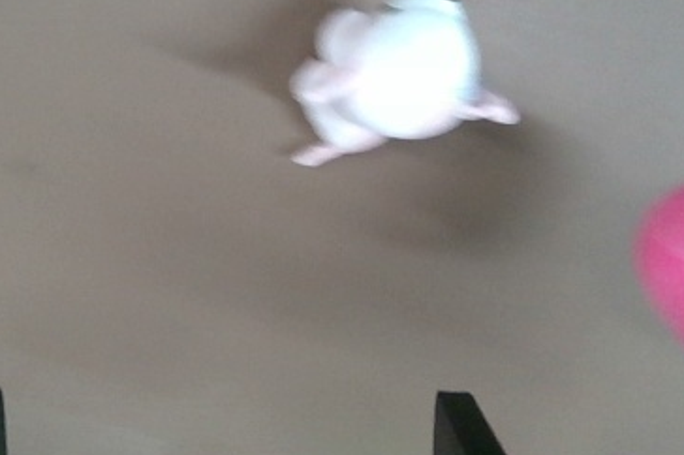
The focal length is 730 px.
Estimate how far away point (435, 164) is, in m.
0.72
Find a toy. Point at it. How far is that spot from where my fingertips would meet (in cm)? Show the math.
Where the fingertips would meet: at (219, 434), depth ≈ 16.4 cm
Toy: at (395, 74), depth ≈ 51.3 cm
Ahead = object depth - fingertip depth = 51.3 - 16.4 = 34.9 cm
Right of the fingertips ≈ 10.2 cm
Down from the fingertips ≈ -12.2 cm
Distance = √(ahead² + right² + down²) = √(34.9² + 10.2² + (-12.2)²) = 38.4 cm
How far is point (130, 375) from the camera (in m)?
0.72
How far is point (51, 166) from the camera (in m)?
0.64
